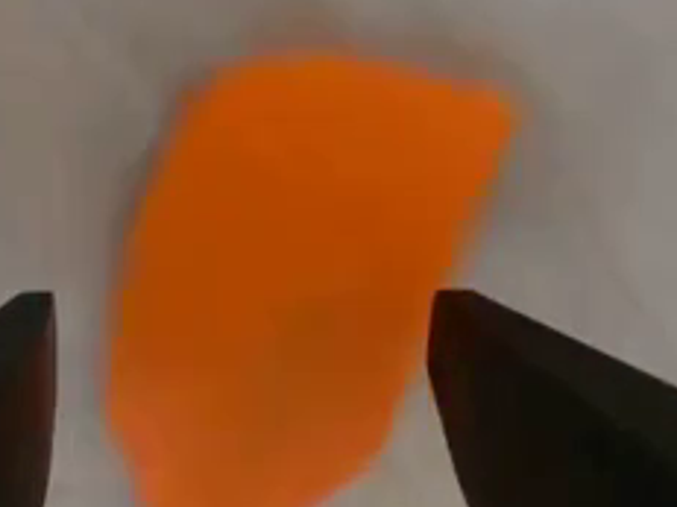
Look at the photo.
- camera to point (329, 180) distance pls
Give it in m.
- 0.112 meters
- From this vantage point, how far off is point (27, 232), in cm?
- 11.3 centimeters
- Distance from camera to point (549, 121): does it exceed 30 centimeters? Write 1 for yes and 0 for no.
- 0
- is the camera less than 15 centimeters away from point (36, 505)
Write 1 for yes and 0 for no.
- 1
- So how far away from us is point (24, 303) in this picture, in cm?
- 9.8 centimeters
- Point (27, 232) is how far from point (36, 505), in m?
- 0.035 meters
